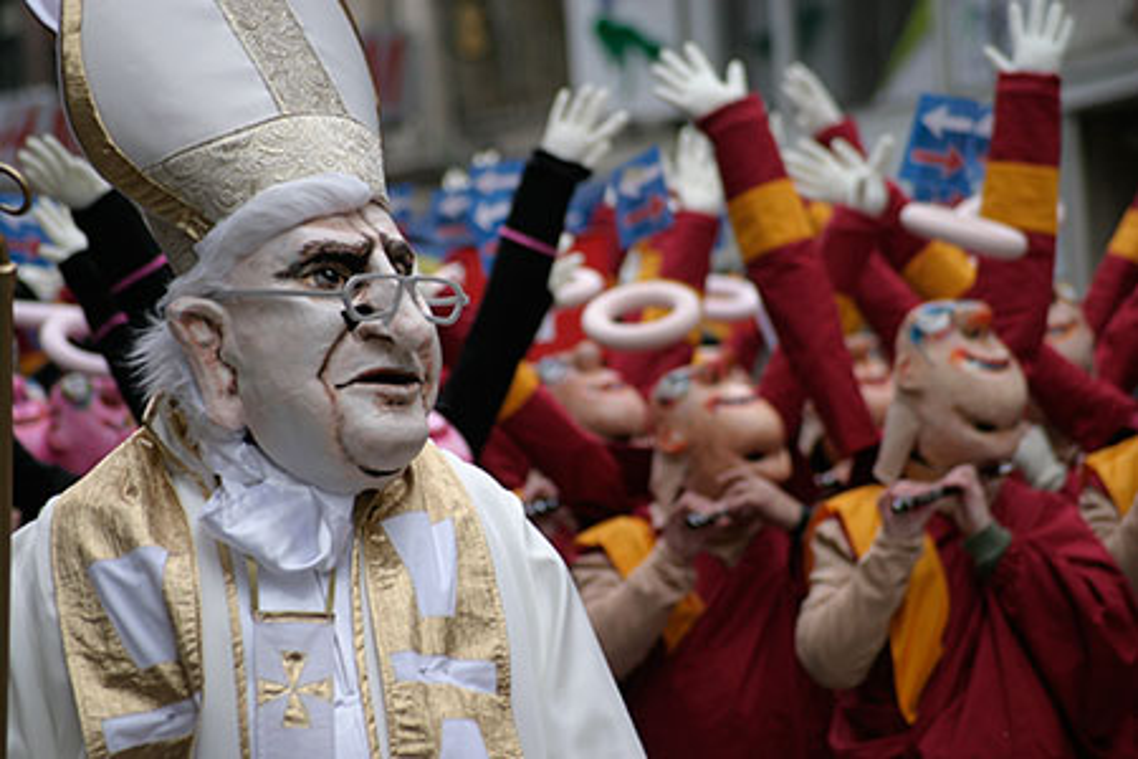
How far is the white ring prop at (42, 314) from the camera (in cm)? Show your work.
Edge pixels: (13, 313), (83, 319)
Actual size ~ 18.0 cm
Apparent size = sqrt((83 - 13)**2 + (319 - 313)**2) = 70 px
Focal length ~ 3740 px
Distance from the camera = focal length * actual size / apparent size = 3740 * 18.0 / 70 = 961.7 cm
